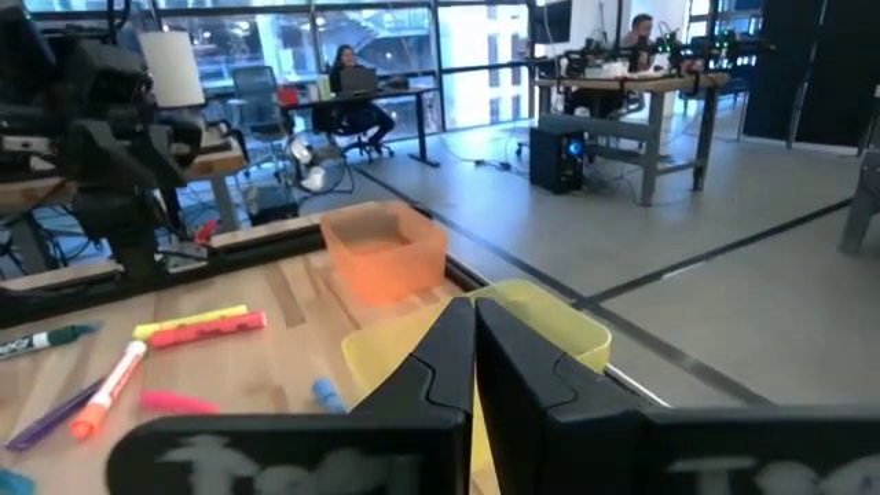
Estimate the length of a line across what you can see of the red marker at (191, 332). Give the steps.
Actual span ~ 12.2 cm
Opposite edges: (149, 341), (265, 318)
Apparent span = sqrt((265 - 149)**2 + (341 - 318)**2) = 118 px
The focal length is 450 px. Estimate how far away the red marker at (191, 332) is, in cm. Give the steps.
Distance from the camera = focal length * actual span / apparent span = 450 * 12.2 / 118 = 46.5 cm
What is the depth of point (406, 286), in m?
0.548
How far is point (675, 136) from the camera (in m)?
3.704
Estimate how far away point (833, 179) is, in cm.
326.6
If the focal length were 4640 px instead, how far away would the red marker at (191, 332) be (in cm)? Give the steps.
Distance from the camera = focal length * actual span / apparent span = 4640 * 12.2 / 118 = 479.7 cm
